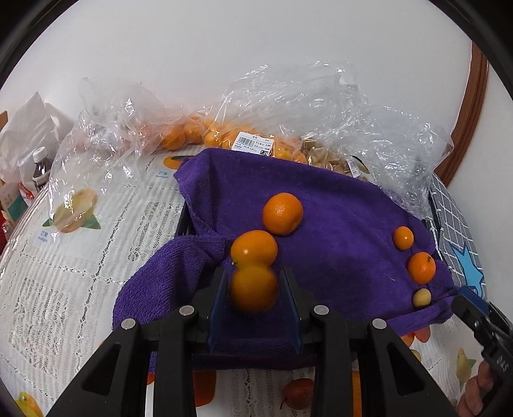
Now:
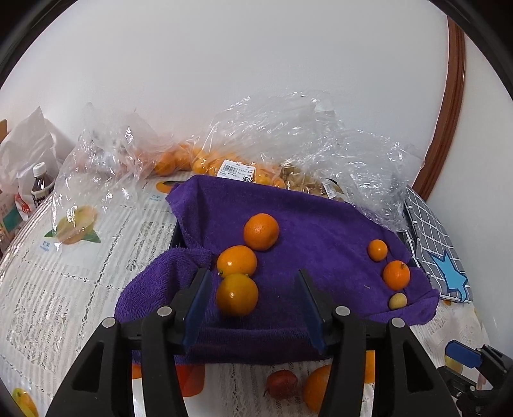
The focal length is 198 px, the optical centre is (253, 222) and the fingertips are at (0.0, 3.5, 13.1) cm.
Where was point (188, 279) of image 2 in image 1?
[197, 273]
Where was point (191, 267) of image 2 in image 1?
[201, 258]
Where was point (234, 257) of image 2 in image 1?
[251, 244]
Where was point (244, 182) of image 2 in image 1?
[262, 156]
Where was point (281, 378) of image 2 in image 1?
[300, 389]
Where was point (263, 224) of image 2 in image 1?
[285, 206]
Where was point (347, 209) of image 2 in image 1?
[372, 190]
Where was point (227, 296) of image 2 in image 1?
[241, 291]
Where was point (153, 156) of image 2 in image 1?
[158, 128]
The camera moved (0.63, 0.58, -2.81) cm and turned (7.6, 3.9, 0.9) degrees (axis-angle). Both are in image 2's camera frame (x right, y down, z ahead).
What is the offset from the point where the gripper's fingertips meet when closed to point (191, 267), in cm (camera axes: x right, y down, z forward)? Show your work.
In image 1: (201, 258)
Lens distortion: small
Without the rotation = (201, 258) rotated by (-7.6, -3.9, -0.9) degrees = (185, 288)
Disparity in y = 288 - 267 = 21 px
Pixels from centre = 288 - 222 = 66 px
Depth = (focal length × move down - pixels from centre × move ahead) / disparity = (198 × 0.58 - 66 × (-2.81)) / 21 = (114.84 - (-185.46)) / 21 = 300.3 / 21 = 14.3 cm
Right of the camera ≈ -4.8 cm
Down from the camera ≈ 3.4 cm
Offset = (right, down, depth) - fingertips = (-4.8, 3.4, 14.3) - (0.0, 3.5, 13.1) = (-4.8, -0.1, 1.2) cm
Between the fingers? maybe
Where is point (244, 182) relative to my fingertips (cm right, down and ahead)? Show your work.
In image 1: (262, 156)
Lens distortion: small
Without the rotation = (262, 156) rotated by (-7.6, -3.9, -0.9) degrees = (248, 184)
Disparity in x = 248 - 244 = 4 px, too small to triangulate
Estimated depth ≈ 27.2 cm
Right of the camera ≈ -1.3 cm
Down from the camera ≈ -5.7 cm
Offset = (right, down, depth) - fingertips = (-1.3, -5.7, 27.2) - (0.0, 3.5, 13.1) = (-1.3, -9.2, 14.1) cm
Between the fingers? no
